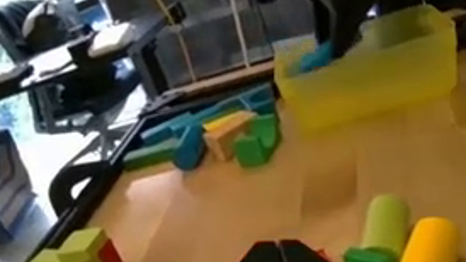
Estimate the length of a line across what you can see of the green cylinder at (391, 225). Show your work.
Physical size ≈ 2.6 cm
Opposite edges: (367, 220), (407, 229)
Apparent size = √((407 - 367)² + (229 - 220)²) = 41 px
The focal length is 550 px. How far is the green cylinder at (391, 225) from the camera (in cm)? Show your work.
Depth = focal length × physical size / apparent size = 550 × 2.6 / 41 = 34.9 cm
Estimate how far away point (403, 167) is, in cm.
46.3
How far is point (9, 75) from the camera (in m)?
2.200
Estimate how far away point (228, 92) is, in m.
0.782
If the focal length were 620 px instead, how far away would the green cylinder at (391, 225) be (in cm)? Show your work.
Depth = focal length × physical size / apparent size = 620 × 2.6 / 41 = 39.3 cm
